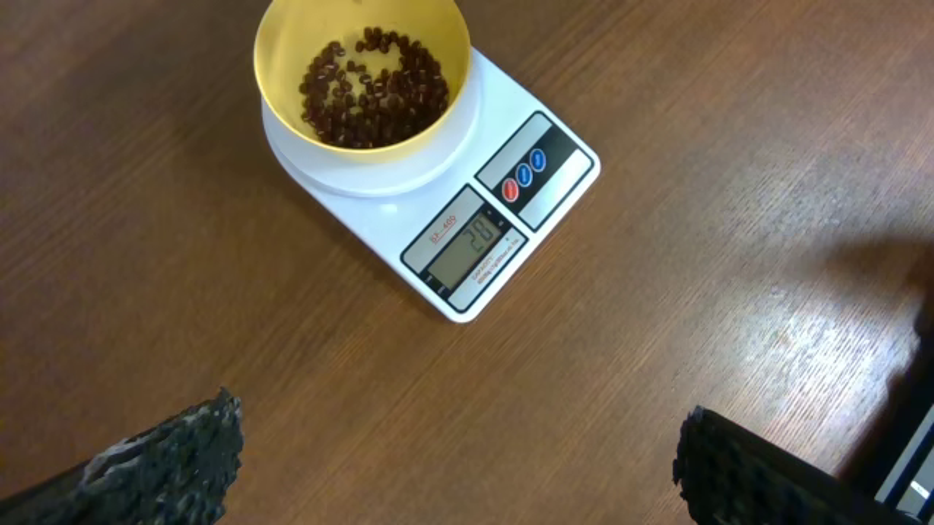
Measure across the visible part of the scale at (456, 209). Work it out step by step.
True size ≈ 15.1 cm
Opposite edges: (351, 229), (498, 69)
Size in pixels = √((498 − 351)² + (229 − 69)²) = 217 px
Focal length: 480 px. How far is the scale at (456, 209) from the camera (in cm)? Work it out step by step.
Depth = focal length × true size ÷ size in pixels = 480 × 15.1 ÷ 217 = 33.4 cm
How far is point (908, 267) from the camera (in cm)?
34.2
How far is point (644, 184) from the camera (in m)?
0.344
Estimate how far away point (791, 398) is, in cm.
31.9
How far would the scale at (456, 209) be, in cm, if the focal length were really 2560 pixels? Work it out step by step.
Depth = focal length × true size ÷ size in pixels = 2560 × 15.1 ÷ 217 = 178.1 cm
